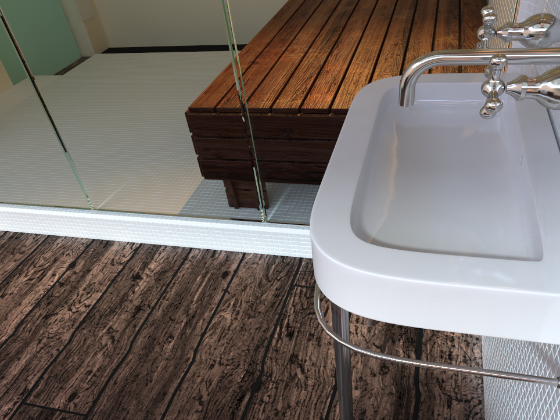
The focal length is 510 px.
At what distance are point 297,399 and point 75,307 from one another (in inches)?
33.5

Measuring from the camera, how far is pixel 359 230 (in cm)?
74

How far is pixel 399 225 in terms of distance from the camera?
2.49ft

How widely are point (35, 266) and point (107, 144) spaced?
0.60m

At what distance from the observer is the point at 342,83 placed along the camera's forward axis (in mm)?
1384

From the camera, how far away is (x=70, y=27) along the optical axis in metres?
1.48

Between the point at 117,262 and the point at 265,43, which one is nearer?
the point at 265,43

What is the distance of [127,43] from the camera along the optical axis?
1469 mm

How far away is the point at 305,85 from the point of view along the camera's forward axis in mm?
1413

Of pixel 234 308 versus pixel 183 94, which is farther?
pixel 234 308

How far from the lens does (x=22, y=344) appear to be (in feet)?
5.32

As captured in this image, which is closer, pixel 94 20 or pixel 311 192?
pixel 94 20

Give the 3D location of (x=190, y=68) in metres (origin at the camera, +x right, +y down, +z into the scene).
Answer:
(-0.25, -0.40, 1.47)

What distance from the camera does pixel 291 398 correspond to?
1.37 metres

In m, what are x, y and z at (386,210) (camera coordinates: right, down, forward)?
(0.16, 0.00, 0.79)

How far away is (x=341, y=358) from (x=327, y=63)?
2.58 ft

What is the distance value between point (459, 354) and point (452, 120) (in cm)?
73

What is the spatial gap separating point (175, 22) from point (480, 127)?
85 centimetres

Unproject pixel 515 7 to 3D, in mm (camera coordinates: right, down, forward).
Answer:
(526, -451, 1171)

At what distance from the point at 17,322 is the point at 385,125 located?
140 cm

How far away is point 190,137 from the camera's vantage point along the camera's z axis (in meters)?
1.62

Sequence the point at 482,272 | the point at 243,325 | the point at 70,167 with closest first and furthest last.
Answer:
the point at 482,272, the point at 243,325, the point at 70,167

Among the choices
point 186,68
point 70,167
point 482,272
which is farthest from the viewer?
point 70,167
